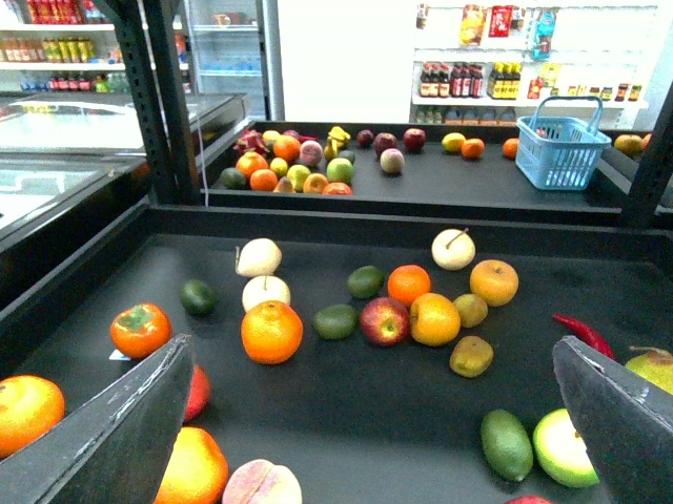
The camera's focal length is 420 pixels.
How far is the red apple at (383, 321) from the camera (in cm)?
68.6
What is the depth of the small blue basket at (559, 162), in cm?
138.0
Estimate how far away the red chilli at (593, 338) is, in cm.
69.4
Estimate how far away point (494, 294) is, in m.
0.766
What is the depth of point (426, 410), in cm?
58.7
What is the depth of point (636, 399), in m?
0.076
